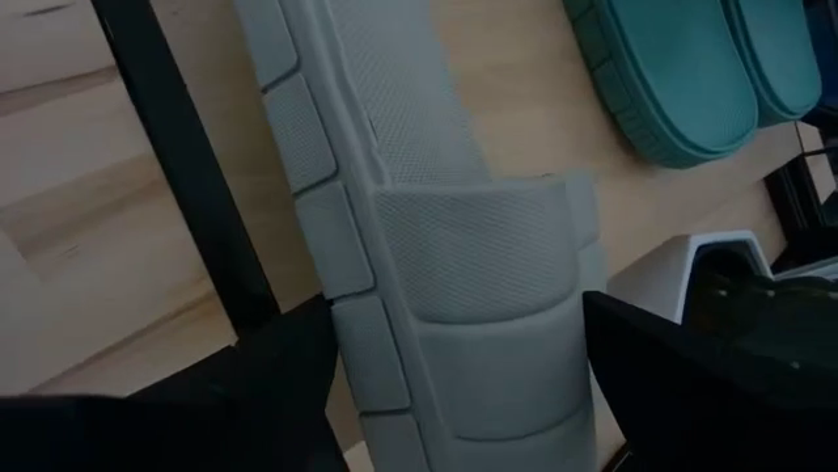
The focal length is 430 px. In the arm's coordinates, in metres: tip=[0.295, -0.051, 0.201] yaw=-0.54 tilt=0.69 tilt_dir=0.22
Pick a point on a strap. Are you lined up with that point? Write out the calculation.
Strap: at (557, 327)
Going straight down, the gripper lands at: (461, 314)
Offset right in the picture ≈ 0.005 m
Offset up in the picture ≈ -0.001 m
Picture right, in the arm's axes = (cos(yaw), sin(yaw)) = (cos(-0.54), sin(-0.54)) = (0.858, -0.514)
Picture up, in the arm's axes = (-sin(yaw), cos(yaw)) = (0.514, 0.858)
Move = offset right · picture right + offset up · picture up = 0.005 · (0.858, -0.514) + (-0.001) · (0.514, 0.858) = (0.004, -0.003) m
Goal = tip + move = (0.295, -0.051) + (0.004, -0.003) = (0.299, -0.054) m
Length of the move = √(0.004² + (-0.003)²) = 0.005 m
Lined up (within 0.02 m)? 0.005 < 0.02, so yes
